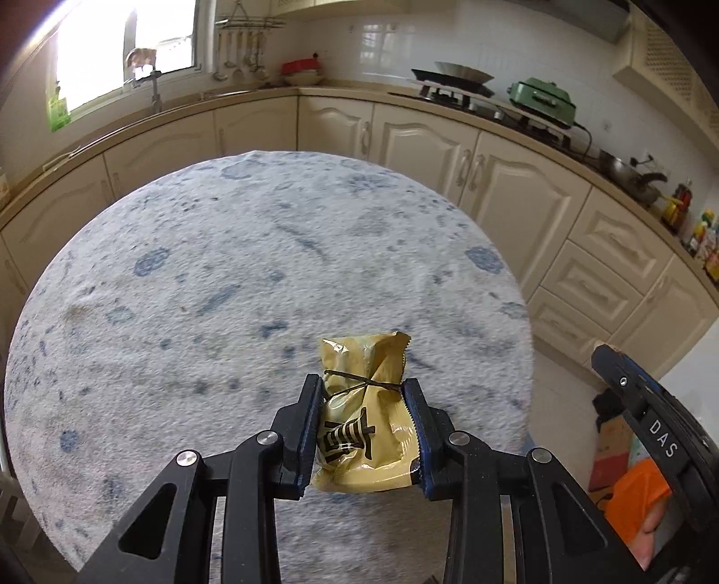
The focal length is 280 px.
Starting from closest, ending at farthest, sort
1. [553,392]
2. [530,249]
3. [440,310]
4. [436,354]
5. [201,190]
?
[436,354] → [440,310] → [201,190] → [530,249] → [553,392]

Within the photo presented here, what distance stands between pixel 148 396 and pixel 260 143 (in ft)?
3.782

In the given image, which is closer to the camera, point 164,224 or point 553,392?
point 164,224

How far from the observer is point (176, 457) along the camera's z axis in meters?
0.061

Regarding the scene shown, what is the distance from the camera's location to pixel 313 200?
29.3cm

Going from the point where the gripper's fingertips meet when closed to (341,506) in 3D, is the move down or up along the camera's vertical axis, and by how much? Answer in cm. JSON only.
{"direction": "down", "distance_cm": 5.9}

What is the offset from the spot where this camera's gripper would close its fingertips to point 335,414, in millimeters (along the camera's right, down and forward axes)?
(-9, 4, -29)

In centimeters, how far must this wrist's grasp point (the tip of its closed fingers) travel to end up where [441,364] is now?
6.5

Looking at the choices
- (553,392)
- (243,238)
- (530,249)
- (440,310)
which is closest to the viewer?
(440,310)

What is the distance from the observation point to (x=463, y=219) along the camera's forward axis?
30.6 centimetres

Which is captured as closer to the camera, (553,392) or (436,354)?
(436,354)

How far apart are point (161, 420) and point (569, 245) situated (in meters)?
1.057

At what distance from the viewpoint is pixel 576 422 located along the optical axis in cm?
84.5

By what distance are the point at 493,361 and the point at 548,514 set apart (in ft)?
0.463

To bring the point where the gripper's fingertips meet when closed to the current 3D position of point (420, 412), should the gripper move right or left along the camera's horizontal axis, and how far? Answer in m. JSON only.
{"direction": "right", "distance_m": 0.021}

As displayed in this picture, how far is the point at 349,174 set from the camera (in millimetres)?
355

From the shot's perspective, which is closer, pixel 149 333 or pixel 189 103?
pixel 149 333

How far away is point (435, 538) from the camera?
0.099 metres

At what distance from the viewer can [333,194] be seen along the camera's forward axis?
1.010 ft

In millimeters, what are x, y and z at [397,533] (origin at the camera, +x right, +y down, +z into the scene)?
(18, 105, 102)

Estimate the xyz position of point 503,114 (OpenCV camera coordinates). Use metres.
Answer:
(0.500, -0.693, 0.694)

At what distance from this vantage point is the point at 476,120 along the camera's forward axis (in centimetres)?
66.9

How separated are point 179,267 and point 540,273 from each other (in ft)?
3.458

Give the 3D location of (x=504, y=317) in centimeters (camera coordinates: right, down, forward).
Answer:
(11.6, 0.3, 20.4)

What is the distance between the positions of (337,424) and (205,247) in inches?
8.10

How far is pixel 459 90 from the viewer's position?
733mm
